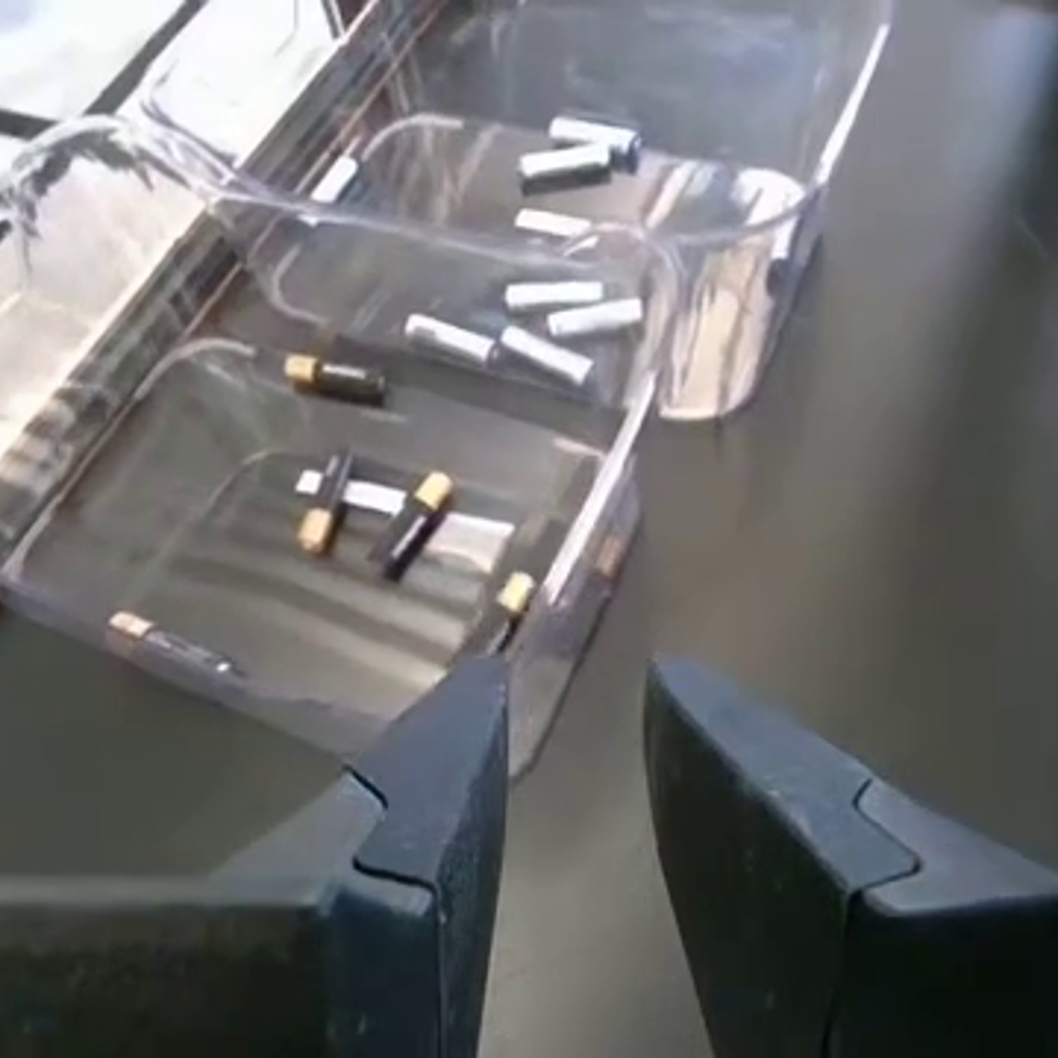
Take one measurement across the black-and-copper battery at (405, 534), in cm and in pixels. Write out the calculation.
Actual span ≈ 4.5 cm
Endpoints: (382, 570), (446, 474)
Span in pixels = sqrt((446 - 382)^2 + (570 - 474)^2) = 115 px
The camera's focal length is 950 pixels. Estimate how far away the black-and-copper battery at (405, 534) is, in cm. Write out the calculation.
Depth = focal length * actual span / span in pixels = 950 * 4.5 / 115 = 37.2 cm
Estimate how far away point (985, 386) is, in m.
0.362
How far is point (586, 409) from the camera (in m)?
0.381
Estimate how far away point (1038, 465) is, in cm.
34.1
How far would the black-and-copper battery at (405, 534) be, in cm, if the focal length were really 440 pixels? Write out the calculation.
Depth = focal length * actual span / span in pixels = 440 * 4.5 / 115 = 17.2 cm
